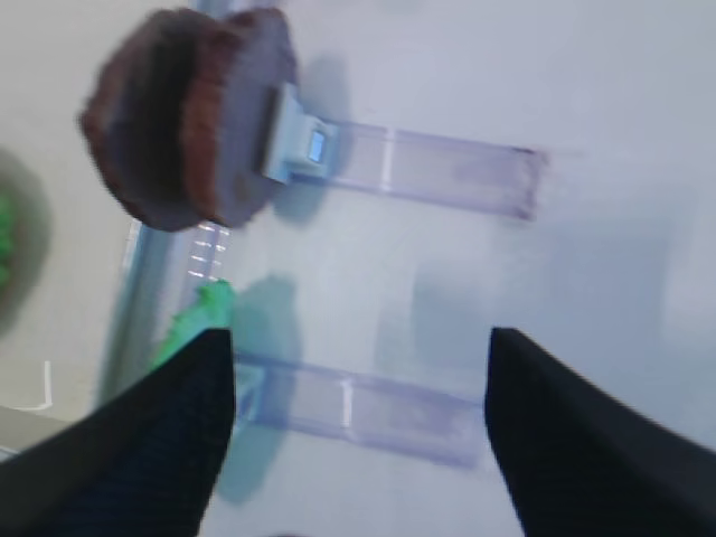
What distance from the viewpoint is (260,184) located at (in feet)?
0.772

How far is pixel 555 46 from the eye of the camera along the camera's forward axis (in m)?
0.260

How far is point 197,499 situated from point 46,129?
0.262 metres

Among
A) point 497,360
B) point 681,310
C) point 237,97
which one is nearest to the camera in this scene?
point 497,360

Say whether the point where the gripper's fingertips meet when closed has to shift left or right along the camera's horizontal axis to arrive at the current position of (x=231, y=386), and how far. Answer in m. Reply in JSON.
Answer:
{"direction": "left", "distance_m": 0.028}

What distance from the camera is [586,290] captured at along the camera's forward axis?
0.260 meters

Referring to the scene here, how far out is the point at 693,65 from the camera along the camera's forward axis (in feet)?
0.829

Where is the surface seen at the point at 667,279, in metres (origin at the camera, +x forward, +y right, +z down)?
(0.255, 0.142, 0.013)

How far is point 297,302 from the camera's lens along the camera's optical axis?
0.276 metres

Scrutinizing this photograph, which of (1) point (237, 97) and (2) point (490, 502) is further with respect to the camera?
(2) point (490, 502)

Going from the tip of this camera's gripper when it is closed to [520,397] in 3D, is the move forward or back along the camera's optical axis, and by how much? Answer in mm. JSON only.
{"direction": "back", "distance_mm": 23}

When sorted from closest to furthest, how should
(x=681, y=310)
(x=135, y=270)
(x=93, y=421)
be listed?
(x=93, y=421), (x=681, y=310), (x=135, y=270)

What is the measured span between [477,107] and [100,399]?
0.774 feet

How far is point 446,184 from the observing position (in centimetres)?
26.6

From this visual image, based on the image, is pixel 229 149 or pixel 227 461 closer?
pixel 229 149

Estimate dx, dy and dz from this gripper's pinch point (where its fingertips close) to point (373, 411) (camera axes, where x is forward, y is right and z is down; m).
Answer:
(0.150, 0.006, 0.054)

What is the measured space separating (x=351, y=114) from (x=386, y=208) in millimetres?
50

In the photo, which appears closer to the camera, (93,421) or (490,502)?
(93,421)

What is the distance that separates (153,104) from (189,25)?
3.4 centimetres

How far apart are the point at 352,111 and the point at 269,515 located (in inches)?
8.18

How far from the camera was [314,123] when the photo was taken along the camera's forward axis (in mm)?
235

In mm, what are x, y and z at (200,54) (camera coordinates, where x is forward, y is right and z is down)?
(185, -54, -67)

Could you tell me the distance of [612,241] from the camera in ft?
0.846

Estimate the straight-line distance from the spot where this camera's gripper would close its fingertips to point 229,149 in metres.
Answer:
0.107

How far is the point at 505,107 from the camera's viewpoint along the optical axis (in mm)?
263

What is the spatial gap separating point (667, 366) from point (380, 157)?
0.547 feet

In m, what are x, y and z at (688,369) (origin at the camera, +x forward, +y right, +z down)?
(0.255, 0.152, 0.055)
